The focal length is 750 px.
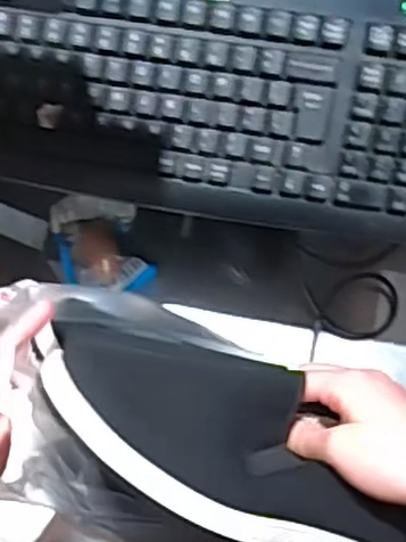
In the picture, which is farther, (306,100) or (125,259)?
(125,259)

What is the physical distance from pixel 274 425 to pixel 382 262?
313 mm

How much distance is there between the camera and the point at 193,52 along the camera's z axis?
53.0 cm

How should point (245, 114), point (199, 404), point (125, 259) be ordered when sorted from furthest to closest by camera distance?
point (125, 259) > point (245, 114) > point (199, 404)

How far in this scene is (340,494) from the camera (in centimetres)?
44.6

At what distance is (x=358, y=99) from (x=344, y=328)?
9.12 inches

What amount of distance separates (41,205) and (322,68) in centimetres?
30.4

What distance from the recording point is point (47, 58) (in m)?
0.536

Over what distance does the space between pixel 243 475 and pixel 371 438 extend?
77mm

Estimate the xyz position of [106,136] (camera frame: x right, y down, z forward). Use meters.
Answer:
(-0.071, -0.097, 0.556)

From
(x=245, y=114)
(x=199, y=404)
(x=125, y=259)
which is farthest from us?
(x=125, y=259)

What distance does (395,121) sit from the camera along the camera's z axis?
53.1 cm

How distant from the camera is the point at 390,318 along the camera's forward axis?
704mm

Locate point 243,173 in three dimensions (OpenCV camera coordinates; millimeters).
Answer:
(28, -67, 543)

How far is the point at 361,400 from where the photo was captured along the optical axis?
1.443 feet

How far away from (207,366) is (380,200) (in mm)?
186

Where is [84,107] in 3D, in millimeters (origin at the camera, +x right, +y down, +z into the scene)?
(-85, -115, 542)

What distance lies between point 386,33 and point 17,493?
37.6 centimetres

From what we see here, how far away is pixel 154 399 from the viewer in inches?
15.49

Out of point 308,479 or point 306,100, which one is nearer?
point 308,479

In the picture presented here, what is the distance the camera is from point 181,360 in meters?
0.428

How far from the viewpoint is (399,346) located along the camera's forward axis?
0.700m

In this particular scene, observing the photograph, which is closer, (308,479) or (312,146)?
(308,479)
